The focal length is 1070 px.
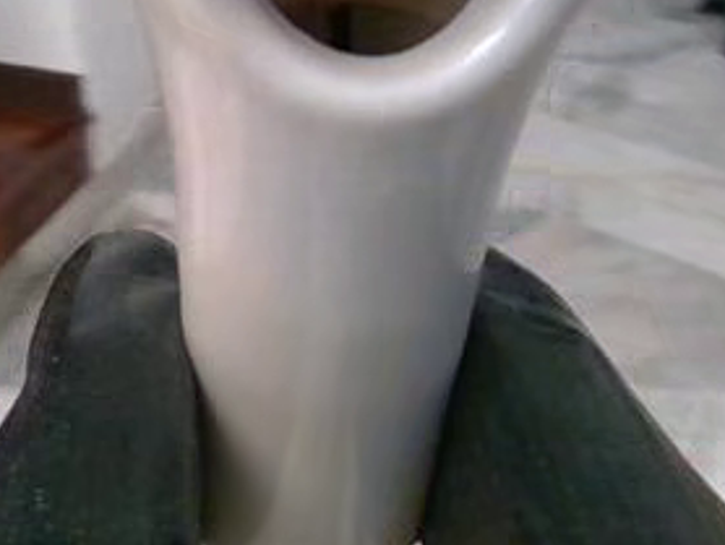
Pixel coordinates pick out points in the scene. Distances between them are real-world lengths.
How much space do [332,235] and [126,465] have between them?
0.064 feet

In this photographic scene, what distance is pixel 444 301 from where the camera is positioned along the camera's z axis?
0.070 metres

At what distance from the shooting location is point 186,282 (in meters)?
0.074

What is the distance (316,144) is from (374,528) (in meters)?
0.037

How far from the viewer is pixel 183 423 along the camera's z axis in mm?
73

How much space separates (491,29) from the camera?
2.39 inches

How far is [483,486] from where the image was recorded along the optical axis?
2.84 inches

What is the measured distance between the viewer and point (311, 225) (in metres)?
0.063

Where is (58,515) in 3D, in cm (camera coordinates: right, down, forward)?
(-1.8, 1.4, 6.2)

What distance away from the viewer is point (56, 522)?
0.202 feet

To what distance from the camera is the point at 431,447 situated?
81 mm

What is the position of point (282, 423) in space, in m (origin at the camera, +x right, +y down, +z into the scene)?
(-0.006, 0.010, 0.074)

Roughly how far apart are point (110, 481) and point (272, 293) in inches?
0.60

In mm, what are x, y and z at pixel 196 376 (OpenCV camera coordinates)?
(-12, 8, 77)

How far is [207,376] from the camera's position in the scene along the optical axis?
7.6cm

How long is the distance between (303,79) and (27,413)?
3.3 centimetres
